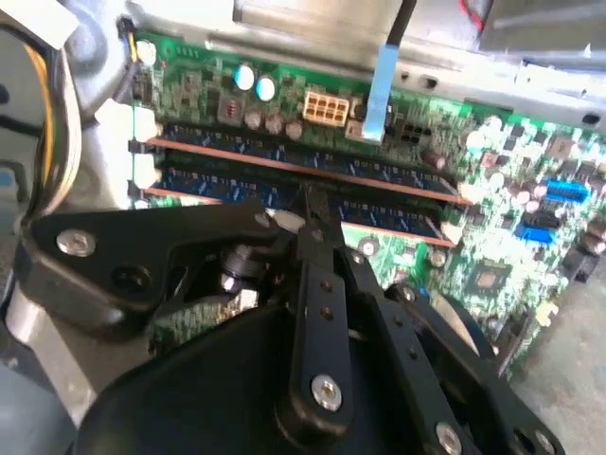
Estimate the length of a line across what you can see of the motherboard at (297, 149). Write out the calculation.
Actual span: about 24.5 cm
Edge pixels: (133, 90), (598, 259)
Apparent span = sqrt((598 - 133)^2 + (259 - 90)^2) = 495 px
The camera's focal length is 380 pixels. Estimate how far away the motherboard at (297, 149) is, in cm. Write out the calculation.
Depth = focal length * actual span / apparent span = 380 * 24.5 / 495 = 18.8 cm
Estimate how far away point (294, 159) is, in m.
0.156
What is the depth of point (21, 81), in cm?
17.2
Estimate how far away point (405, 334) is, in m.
0.086
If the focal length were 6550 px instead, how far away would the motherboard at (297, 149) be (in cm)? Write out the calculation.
Depth = focal length * actual span / apparent span = 6550 * 24.5 / 495 = 324.2 cm
